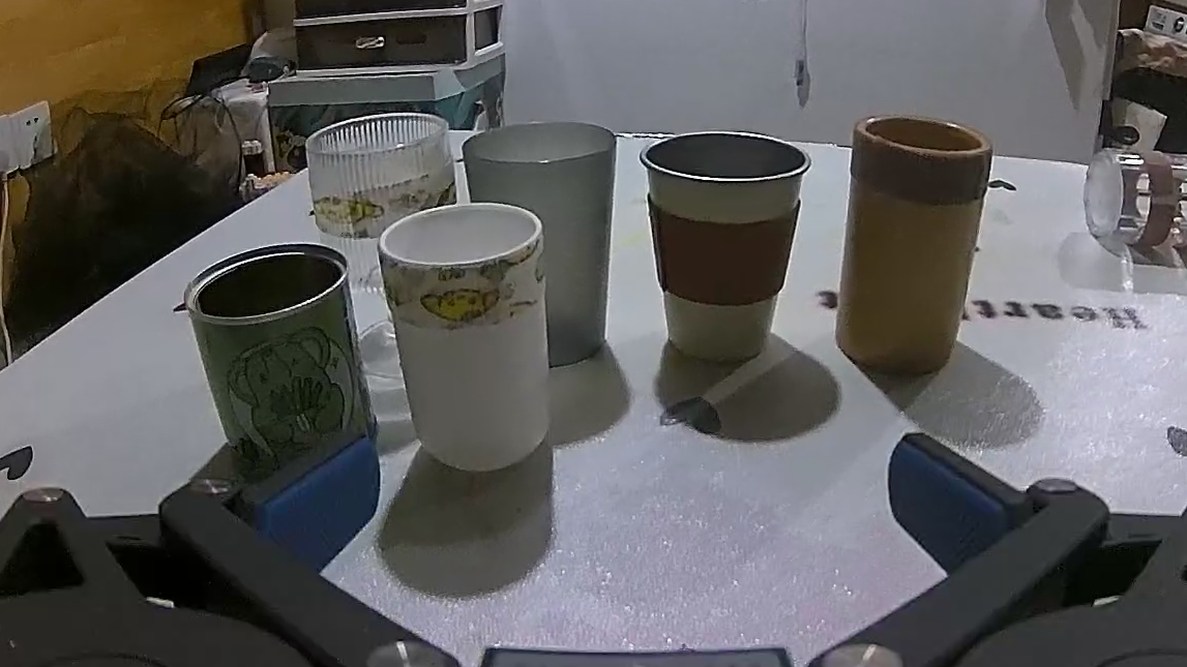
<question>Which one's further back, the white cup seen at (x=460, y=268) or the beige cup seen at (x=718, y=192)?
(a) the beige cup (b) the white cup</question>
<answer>a</answer>
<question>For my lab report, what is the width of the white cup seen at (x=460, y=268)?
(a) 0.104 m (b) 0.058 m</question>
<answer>b</answer>
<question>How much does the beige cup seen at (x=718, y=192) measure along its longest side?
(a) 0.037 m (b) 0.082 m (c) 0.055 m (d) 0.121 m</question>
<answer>d</answer>
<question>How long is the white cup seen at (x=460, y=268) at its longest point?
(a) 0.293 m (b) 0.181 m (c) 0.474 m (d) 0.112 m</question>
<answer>d</answer>
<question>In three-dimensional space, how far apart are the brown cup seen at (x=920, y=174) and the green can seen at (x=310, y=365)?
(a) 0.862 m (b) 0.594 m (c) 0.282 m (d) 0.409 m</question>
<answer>c</answer>
